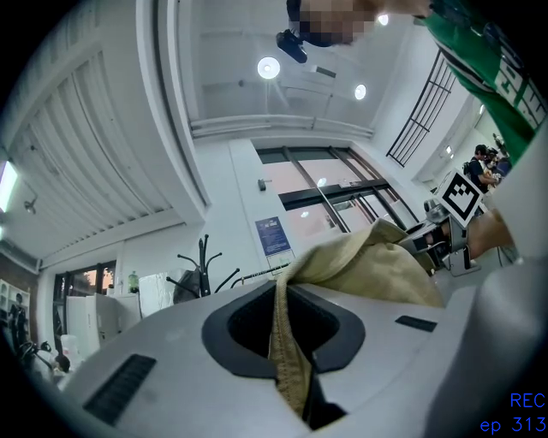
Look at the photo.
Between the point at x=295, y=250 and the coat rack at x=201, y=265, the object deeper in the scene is the point at x=295, y=250.
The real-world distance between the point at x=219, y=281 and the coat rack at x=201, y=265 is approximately 2 ft.
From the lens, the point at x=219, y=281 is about 4 ft away.
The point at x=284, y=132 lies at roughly 10 ft from the camera.
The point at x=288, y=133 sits 10 ft from the camera.
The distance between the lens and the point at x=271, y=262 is 4 ft.
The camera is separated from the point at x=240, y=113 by 8 ft.
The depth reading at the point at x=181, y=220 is 5 ft.
